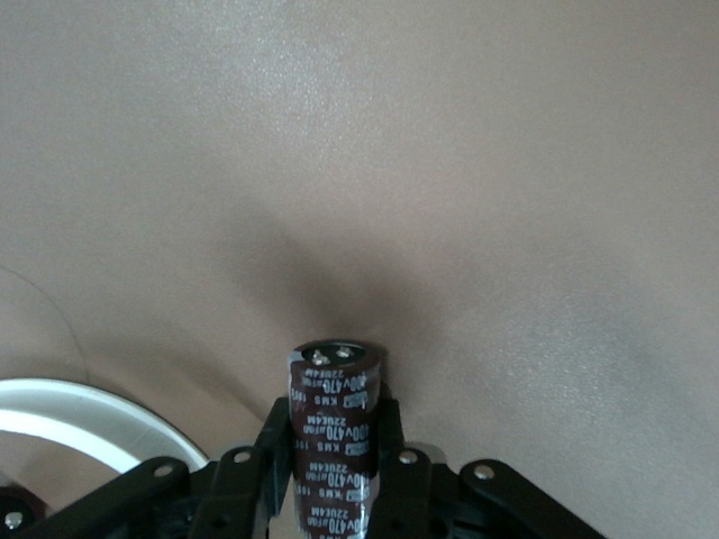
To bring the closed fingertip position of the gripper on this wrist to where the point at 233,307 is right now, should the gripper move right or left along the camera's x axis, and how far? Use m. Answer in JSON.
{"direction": "left", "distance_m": 0.036}

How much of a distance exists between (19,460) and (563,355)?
0.214m

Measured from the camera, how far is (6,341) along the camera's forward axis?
0.162 meters

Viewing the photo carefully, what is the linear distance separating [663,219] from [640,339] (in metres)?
0.042

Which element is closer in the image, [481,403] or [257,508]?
[257,508]

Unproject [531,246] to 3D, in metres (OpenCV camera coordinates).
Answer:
(0.057, -0.009, 0.147)

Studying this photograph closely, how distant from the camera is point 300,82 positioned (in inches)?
5.50

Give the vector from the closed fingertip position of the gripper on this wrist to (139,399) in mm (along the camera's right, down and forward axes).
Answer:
(-75, -15, 0)

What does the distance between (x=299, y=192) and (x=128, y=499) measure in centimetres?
9.8

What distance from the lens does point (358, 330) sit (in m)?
0.155

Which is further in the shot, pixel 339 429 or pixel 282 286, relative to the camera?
pixel 282 286

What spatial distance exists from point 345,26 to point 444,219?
0.226 feet

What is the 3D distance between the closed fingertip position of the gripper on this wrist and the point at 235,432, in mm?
39

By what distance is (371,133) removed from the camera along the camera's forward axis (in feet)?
0.465

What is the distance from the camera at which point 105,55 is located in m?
0.141

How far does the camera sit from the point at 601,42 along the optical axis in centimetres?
13.3

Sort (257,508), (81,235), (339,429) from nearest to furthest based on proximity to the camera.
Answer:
(257,508) → (339,429) → (81,235)

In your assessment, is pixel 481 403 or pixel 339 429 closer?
pixel 339 429

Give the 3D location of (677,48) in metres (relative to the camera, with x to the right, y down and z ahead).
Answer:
(0.097, -0.069, 0.133)

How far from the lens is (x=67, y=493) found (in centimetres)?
17.4

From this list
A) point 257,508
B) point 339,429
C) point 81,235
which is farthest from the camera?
point 81,235

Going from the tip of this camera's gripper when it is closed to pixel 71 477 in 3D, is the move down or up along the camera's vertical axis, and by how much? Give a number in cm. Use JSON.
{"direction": "down", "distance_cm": 1.9}

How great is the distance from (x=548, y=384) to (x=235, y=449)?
0.358ft

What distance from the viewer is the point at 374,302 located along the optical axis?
0.153 meters

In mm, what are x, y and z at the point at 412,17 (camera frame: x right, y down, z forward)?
(15, -80, 134)

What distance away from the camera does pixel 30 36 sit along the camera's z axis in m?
0.140

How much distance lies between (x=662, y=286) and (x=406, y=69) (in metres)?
0.113
